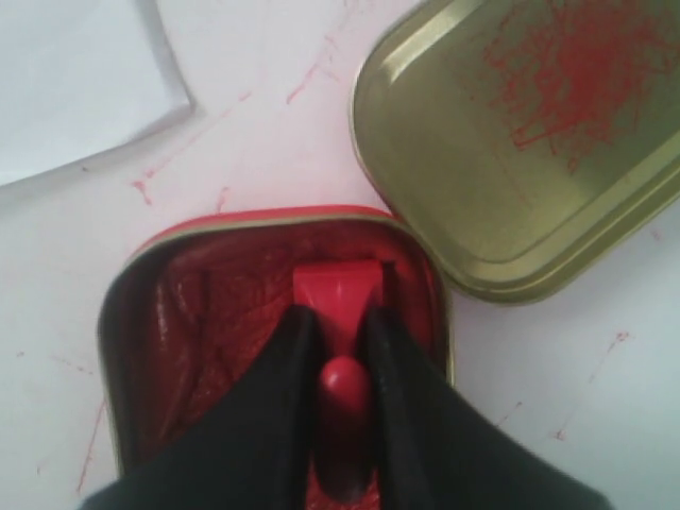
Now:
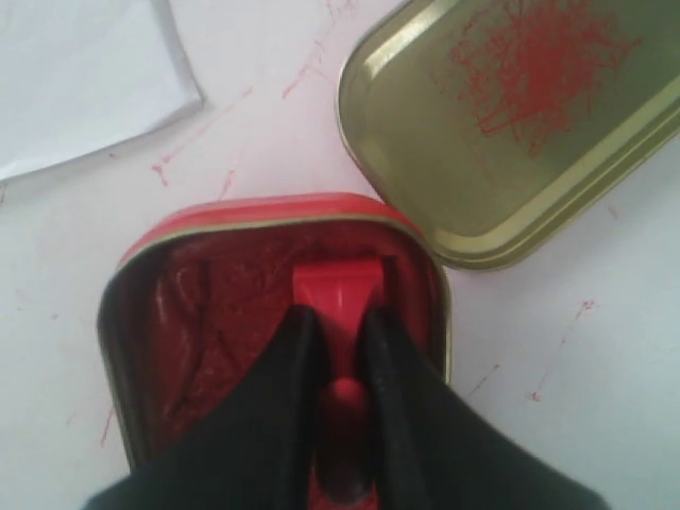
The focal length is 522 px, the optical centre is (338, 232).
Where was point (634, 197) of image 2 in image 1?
out of view
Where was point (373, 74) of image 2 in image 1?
[393, 76]
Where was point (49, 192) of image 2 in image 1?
[12, 211]
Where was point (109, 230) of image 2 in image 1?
[83, 254]
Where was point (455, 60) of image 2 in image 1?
[488, 61]
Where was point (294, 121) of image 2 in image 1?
[300, 130]
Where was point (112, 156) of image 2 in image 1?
[85, 170]
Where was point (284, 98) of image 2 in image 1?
[288, 103]
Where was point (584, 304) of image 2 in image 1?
[619, 336]
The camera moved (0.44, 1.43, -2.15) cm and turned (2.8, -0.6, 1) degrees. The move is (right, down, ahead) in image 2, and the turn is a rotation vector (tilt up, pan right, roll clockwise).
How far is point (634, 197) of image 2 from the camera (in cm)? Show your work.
Same point in image 1: out of view, so can't triangulate
Depth by eye: about 18.5 cm
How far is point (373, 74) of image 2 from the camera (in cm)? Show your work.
Same point in image 1: (393, 76)
Lens distortion: small
Corrected for the turn = (393, 76) rotated by (-2.8, 0.6, -1) degrees = (395, 102)
Shift in y = 102 - 74 = 28 px
Pixels from centre = 102 - 232 = -130 px
Depth = (focal length * move down - pixels from centre * move ahead) / shift = (522 * 1.43 - (-130) * (-2.15)) / 28 = (746.46 - 279.5) / 28 = 466.96 / 28 = 16.7 cm
